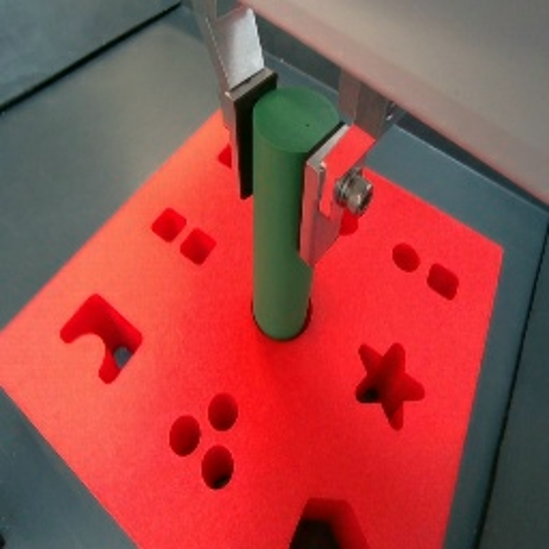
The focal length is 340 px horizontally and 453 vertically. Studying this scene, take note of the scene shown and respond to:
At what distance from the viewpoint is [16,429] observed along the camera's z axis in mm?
208

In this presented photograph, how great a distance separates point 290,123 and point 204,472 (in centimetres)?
12.6

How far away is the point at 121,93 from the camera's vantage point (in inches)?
14.64

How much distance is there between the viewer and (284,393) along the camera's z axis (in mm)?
174

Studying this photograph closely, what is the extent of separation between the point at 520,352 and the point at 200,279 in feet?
0.775

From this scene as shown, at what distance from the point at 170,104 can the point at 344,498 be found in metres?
0.338

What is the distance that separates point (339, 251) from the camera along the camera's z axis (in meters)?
0.218

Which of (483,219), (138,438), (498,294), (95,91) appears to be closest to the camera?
(138,438)

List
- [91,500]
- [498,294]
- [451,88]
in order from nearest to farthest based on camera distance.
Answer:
[451,88]
[91,500]
[498,294]

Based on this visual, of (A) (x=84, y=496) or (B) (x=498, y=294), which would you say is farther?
(B) (x=498, y=294)

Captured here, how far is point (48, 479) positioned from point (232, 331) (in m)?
0.129

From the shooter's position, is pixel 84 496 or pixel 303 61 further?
pixel 303 61

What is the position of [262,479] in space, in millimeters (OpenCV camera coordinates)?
(-3, 72, 155)

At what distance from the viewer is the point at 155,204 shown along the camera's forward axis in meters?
0.230

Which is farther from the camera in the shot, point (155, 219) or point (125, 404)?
point (155, 219)

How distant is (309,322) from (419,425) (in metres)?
0.069

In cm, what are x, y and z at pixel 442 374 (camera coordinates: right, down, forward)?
(9.6, 4.1, 18.3)

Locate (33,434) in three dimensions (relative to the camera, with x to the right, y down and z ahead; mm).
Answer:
(-147, 75, 207)

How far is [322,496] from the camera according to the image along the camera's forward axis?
153 millimetres

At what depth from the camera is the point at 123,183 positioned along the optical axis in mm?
309

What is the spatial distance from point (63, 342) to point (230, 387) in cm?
9.4

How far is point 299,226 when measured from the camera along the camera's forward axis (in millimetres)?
138

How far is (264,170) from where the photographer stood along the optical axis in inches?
4.94
